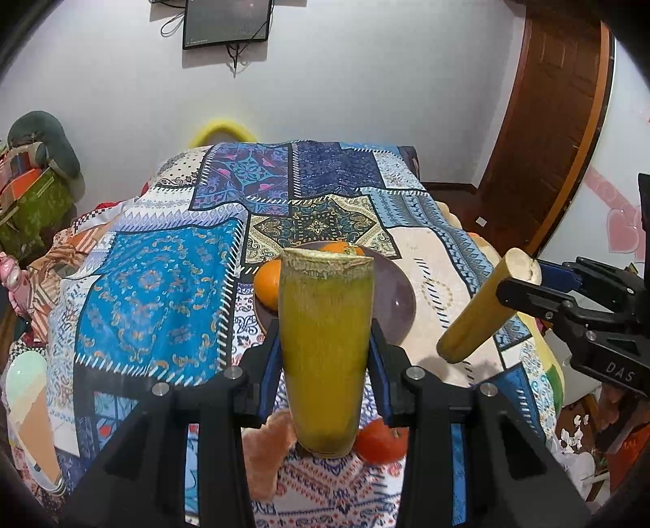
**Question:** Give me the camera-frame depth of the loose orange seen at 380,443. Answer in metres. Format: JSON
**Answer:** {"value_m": 0.16}

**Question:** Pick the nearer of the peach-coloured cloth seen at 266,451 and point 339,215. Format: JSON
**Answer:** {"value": "peach-coloured cloth seen at 266,451"}

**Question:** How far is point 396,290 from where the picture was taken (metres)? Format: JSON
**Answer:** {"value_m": 0.31}

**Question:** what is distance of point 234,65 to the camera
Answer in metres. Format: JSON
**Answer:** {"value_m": 0.85}

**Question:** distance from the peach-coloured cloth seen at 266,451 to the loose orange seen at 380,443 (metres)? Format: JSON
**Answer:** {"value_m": 0.10}

